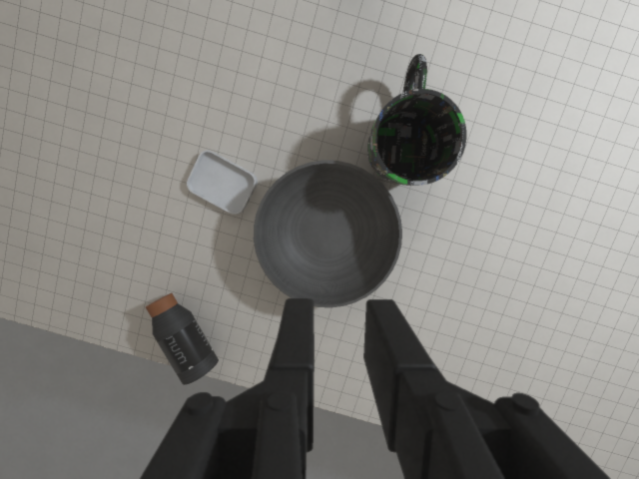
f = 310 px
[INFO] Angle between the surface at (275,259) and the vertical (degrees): 32°
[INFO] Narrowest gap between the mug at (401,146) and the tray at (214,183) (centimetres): 12cm
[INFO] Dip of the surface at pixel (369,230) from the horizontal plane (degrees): 36°
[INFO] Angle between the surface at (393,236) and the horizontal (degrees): 71°
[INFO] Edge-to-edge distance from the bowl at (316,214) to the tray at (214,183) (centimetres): 3cm
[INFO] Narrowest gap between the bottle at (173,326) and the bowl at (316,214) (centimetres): 11cm
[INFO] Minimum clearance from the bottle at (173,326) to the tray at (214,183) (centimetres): 11cm
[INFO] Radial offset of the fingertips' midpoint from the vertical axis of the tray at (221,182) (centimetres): 13cm
